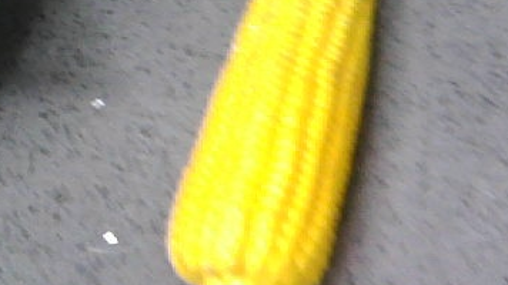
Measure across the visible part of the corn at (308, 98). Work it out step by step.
Actual size ≈ 5.0 cm
Endpoints: (220, 76), (361, 111)
Apparent size = √((361 - 220)² + (111 - 76)²) = 145 px
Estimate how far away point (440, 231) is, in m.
0.252
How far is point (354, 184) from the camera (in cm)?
26.2
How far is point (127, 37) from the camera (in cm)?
30.0
